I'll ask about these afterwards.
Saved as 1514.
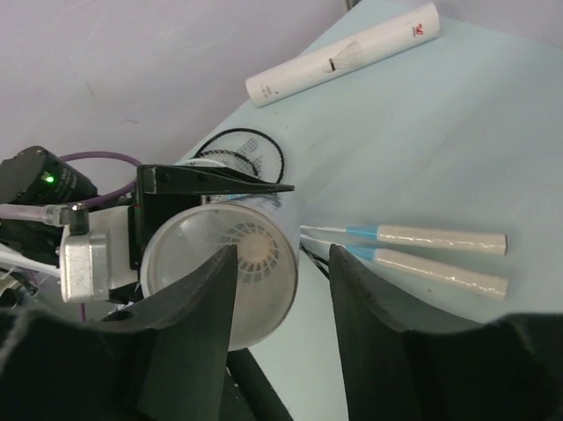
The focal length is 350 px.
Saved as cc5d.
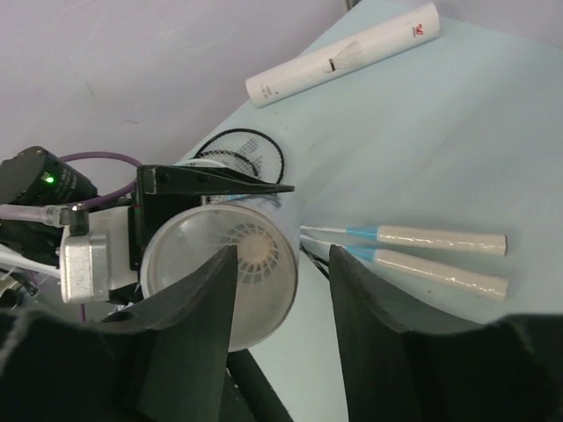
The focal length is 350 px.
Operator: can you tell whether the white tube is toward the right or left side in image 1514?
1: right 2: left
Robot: 1
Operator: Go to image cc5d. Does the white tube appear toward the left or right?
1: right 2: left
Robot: 1
